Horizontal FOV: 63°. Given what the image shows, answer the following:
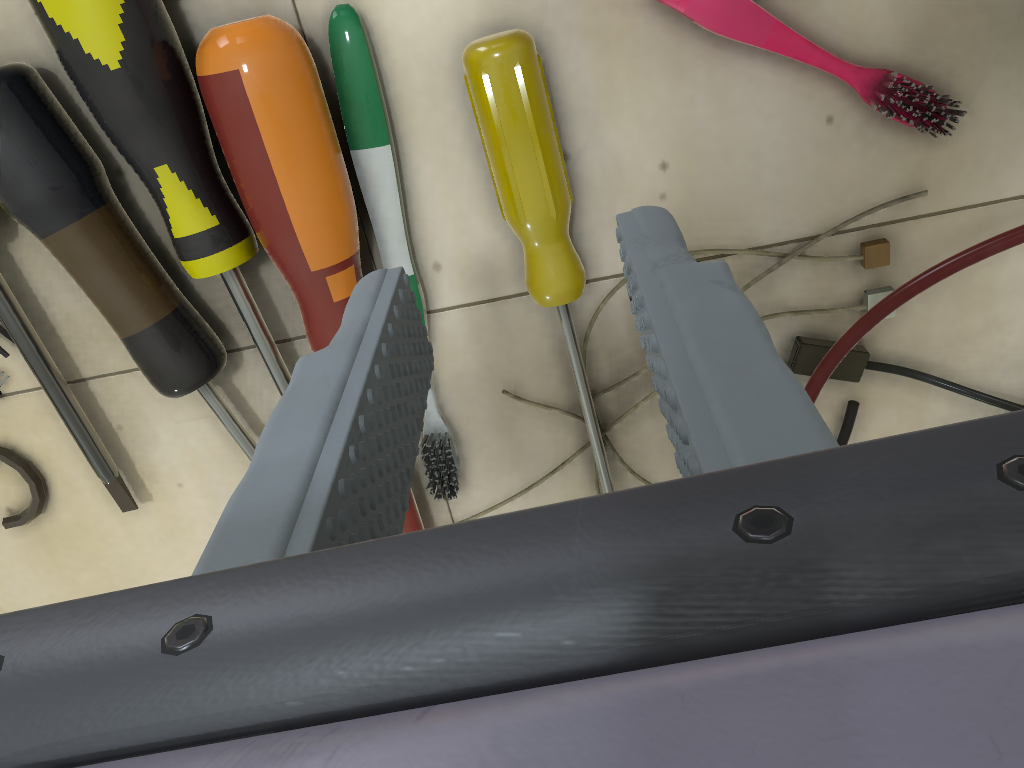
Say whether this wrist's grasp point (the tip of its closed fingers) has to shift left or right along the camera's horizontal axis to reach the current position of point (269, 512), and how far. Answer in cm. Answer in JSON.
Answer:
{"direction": "left", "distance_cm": 3.3}

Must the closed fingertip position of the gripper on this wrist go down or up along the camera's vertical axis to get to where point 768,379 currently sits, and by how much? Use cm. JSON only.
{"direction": "down", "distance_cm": 2.0}

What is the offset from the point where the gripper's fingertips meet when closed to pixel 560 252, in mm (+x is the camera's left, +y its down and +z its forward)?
(-15, -24, 100)

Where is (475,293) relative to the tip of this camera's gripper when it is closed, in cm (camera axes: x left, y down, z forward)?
(1.5, -1.3, 12.7)

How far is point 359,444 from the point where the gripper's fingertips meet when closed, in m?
0.07

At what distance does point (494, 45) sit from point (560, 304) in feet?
0.29

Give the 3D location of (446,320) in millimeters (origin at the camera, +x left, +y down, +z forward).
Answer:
(25, -24, 317)

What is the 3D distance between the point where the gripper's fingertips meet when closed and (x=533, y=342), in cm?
13.7

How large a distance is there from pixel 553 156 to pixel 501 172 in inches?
0.69

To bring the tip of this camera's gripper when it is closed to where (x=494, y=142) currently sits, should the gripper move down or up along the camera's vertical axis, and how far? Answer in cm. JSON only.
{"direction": "up", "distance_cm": 5.6}

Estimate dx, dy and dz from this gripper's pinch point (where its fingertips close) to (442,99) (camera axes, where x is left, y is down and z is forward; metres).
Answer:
(0.025, -0.074, 0.094)

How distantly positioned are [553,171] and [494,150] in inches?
0.79

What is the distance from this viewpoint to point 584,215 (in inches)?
11.71

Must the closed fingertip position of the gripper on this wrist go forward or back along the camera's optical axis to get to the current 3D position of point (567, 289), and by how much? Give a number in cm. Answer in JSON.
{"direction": "forward", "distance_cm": 10.4}

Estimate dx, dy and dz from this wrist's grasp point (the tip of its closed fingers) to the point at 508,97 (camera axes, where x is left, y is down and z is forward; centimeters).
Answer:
(0.3, -6.7, 7.2)

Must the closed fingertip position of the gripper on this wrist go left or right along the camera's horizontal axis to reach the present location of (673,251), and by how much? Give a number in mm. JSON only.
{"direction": "right", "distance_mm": 27}

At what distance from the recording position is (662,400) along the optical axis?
0.467ft

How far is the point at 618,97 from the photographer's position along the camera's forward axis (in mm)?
278

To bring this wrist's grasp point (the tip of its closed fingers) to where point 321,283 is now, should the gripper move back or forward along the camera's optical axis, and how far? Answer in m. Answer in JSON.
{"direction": "forward", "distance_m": 0.094}

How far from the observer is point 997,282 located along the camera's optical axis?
0.31 meters
